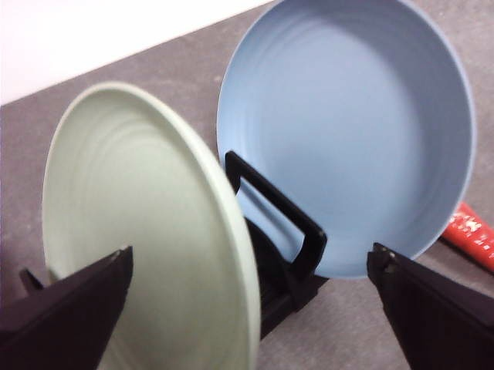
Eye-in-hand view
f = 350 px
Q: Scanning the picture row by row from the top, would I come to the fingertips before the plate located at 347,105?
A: no
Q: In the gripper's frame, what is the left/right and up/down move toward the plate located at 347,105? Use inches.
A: 2.6 in right; 1.4 in up
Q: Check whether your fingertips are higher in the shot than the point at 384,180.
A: no
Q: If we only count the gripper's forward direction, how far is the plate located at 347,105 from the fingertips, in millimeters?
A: 148 mm
